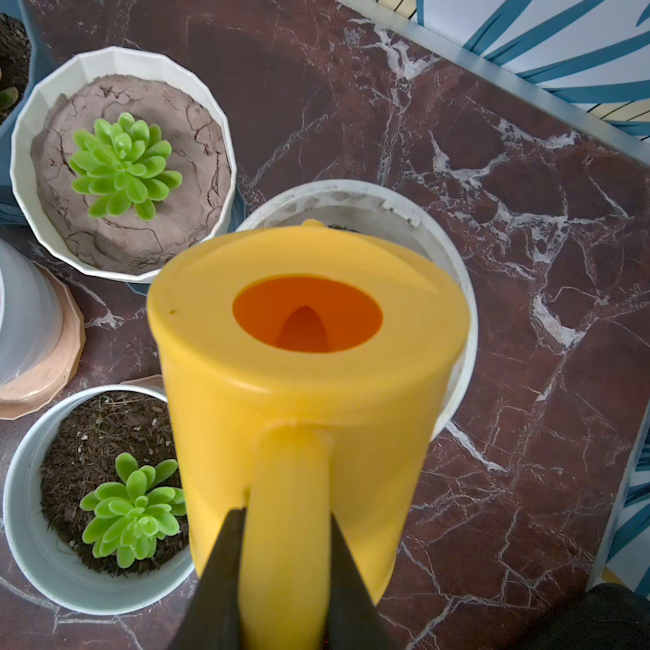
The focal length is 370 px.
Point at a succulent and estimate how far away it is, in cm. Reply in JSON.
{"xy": [119, 161], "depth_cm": 22.3}
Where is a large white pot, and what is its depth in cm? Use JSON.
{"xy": [357, 206], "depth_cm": 23.0}
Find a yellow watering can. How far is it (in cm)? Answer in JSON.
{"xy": [317, 382], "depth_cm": 7.5}
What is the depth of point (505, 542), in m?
0.372
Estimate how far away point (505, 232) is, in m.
0.381
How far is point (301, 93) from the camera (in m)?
0.366
